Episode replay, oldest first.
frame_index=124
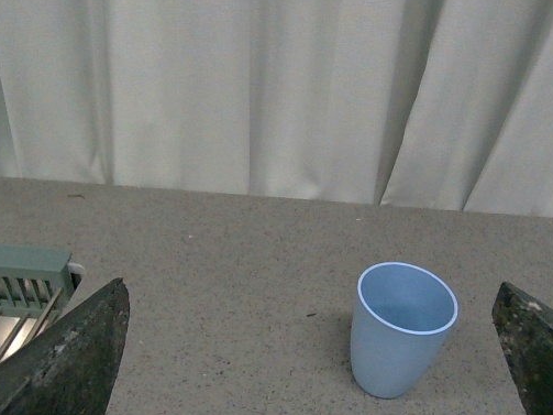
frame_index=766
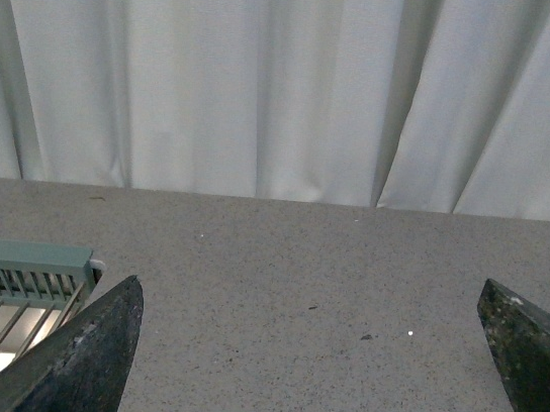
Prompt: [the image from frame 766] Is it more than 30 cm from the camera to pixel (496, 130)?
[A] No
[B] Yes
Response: B

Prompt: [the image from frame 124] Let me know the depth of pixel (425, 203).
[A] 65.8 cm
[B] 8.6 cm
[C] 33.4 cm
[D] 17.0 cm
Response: A

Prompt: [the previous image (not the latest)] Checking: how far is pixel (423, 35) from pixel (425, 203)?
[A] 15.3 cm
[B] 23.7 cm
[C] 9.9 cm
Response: B

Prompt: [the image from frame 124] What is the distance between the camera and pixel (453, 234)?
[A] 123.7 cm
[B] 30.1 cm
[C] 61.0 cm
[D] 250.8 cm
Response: C

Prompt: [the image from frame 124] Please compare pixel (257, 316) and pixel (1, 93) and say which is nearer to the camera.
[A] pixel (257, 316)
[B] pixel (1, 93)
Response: A

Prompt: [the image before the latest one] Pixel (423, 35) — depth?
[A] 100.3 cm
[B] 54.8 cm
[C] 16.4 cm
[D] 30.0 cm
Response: B

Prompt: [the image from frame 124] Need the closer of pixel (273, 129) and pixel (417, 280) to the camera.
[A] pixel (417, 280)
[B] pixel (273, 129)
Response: A

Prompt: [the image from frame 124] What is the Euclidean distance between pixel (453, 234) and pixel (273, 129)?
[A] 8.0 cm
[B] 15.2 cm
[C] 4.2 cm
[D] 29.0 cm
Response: D

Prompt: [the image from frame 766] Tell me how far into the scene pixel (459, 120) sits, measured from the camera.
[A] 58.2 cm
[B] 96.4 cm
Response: A

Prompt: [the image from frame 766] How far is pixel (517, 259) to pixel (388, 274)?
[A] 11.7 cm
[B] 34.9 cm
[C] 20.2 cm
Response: C

